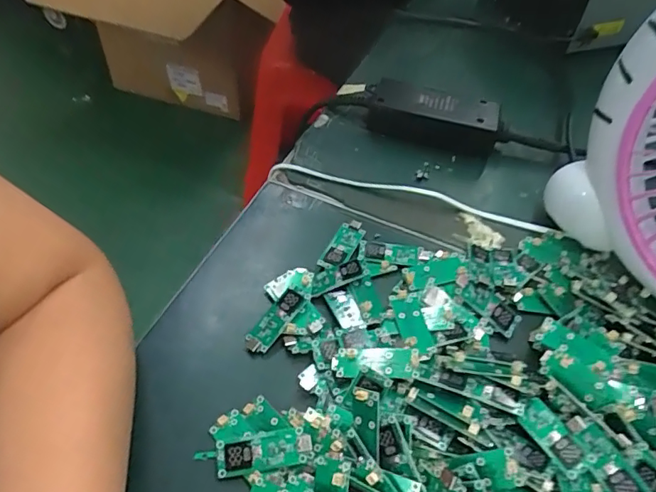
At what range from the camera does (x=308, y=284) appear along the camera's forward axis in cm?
34.7

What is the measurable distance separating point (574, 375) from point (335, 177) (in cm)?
23.1

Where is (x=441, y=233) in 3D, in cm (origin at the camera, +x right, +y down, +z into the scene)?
(8.9, -1.0, 39.8)

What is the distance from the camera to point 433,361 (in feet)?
1.03

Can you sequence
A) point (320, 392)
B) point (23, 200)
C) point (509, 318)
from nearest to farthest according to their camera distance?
point (23, 200)
point (320, 392)
point (509, 318)

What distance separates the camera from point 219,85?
1498 mm

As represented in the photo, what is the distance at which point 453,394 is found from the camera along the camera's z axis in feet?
0.96

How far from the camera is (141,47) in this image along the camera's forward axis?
1.53 meters

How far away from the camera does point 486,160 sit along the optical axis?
453mm

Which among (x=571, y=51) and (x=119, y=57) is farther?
(x=119, y=57)

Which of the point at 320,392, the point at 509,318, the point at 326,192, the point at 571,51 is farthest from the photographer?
the point at 571,51

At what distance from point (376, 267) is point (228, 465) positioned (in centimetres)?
16.3

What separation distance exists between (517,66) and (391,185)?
249 mm

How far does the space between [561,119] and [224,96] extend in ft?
4.02

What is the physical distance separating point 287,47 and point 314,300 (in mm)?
738

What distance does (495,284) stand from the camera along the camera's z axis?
35.1 cm

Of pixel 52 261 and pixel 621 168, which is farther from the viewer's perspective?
pixel 621 168

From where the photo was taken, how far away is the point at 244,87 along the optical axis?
1450 mm

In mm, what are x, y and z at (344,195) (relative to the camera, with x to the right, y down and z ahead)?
(14, -41, 420)

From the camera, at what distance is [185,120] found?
1.62 m

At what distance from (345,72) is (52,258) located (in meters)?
0.69

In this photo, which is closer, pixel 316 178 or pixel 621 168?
pixel 621 168

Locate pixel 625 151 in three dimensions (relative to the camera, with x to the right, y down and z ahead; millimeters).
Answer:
(185, -59, 313)
